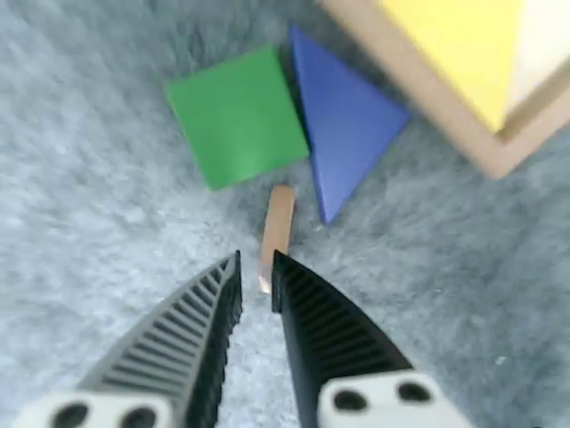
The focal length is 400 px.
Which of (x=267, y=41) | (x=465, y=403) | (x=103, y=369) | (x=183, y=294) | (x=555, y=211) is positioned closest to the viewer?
(x=103, y=369)

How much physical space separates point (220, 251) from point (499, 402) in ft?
0.533

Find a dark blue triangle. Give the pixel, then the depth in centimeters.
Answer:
(343,125), 13.0 centimeters

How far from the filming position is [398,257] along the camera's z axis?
16.5 cm

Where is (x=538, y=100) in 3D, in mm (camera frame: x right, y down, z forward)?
(84, -38, 133)

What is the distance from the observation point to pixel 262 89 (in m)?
0.123

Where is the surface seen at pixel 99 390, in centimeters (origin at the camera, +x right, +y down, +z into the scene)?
(-3.5, 3.3, 7.6)

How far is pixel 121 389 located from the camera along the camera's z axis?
0.077 metres

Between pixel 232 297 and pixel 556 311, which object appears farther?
pixel 556 311

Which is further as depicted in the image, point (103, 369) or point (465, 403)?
point (465, 403)

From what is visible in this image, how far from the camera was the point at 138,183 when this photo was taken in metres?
0.147

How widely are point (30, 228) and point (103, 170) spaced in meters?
0.040

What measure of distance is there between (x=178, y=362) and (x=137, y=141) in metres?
0.085

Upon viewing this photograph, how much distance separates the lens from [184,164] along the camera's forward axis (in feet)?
0.474

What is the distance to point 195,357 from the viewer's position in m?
0.086

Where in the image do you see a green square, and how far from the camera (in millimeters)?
(239, 117), 126 millimeters

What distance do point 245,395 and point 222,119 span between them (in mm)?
139

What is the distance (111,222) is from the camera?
0.505 ft

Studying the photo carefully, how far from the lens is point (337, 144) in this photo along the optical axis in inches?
5.23
